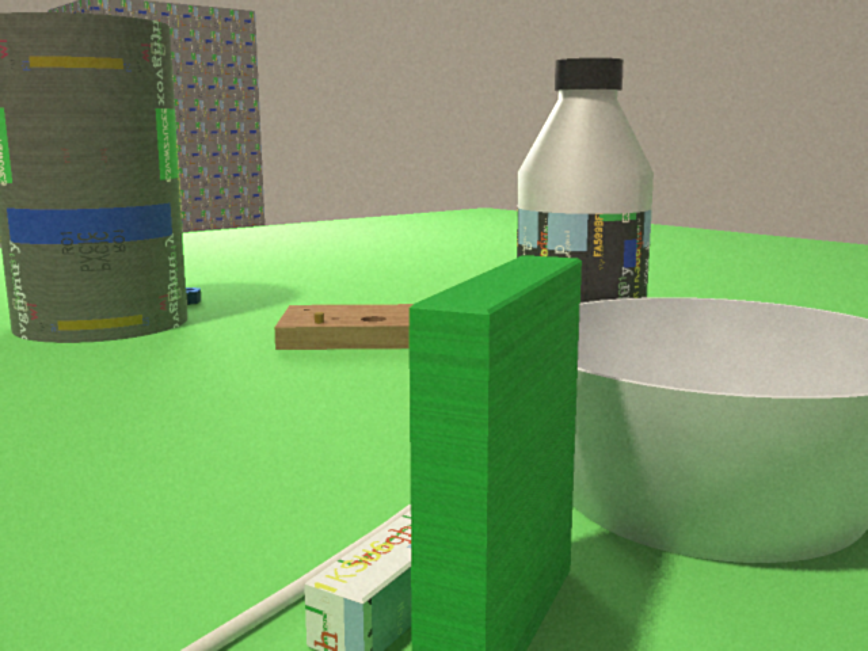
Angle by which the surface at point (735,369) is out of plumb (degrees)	18
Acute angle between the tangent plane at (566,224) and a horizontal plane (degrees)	90
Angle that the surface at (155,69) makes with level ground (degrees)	90
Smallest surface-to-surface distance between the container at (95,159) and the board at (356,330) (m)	0.075
